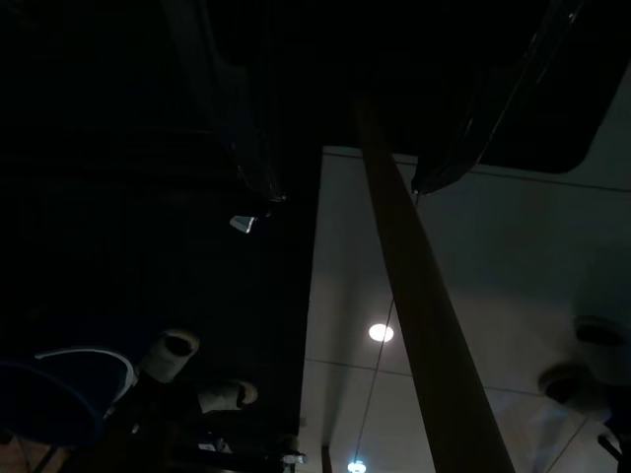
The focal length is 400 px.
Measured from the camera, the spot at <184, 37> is 0.06 m away.
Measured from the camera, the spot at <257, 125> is 0.07 m away.
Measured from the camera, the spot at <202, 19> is 0.06 m away.
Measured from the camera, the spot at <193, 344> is 0.47 m away.
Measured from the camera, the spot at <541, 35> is 0.06 m away.
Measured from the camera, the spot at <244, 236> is 0.36 m away.
